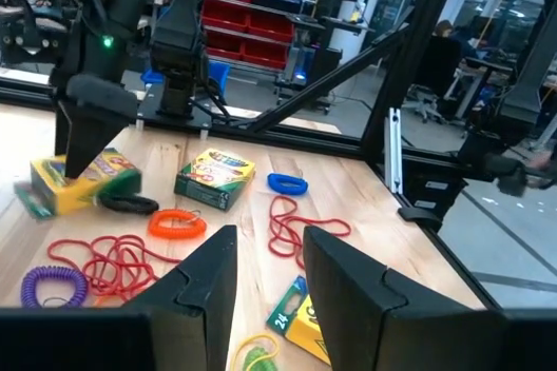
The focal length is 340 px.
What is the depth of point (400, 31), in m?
0.53
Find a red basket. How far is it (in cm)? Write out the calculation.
Position in the image: (270, 26)
Opposite edges: (249, 20), (293, 31)
Span in the image = sqrt((293 - 249)^2 + (31 - 20)^2) = 45 px
Real span ≈ 46.7 cm
Distance from the camera = focal length * real span / span in the image = 340 * 46.7 / 45 = 352.8 cm
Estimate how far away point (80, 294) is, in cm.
26.6
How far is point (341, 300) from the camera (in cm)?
7.6
